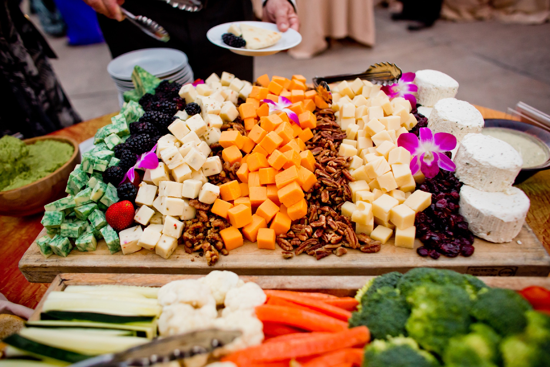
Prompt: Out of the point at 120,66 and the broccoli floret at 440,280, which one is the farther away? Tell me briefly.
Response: The point at 120,66 is further away.

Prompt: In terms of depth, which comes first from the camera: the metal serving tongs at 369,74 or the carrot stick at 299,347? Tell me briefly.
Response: The carrot stick is closer.

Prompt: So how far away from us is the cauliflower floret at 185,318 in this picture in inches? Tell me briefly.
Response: 12.0 inches or so.

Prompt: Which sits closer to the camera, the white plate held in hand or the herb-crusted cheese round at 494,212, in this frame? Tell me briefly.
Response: Should be the herb-crusted cheese round.

